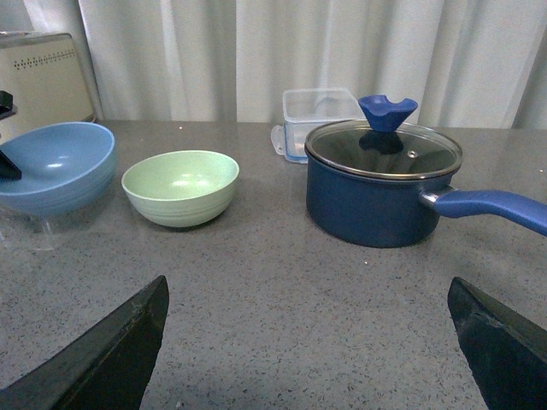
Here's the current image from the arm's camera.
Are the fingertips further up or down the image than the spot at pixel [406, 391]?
up
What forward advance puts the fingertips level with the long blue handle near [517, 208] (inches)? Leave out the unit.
5.8
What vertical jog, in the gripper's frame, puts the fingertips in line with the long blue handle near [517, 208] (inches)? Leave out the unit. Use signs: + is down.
2.3
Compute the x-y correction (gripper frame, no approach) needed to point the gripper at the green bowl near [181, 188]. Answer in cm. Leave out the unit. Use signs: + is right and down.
[-13.3, 13.5]
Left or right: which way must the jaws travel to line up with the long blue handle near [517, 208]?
right
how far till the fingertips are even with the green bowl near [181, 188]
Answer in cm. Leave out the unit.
33.4
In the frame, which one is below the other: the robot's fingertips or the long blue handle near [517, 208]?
the robot's fingertips
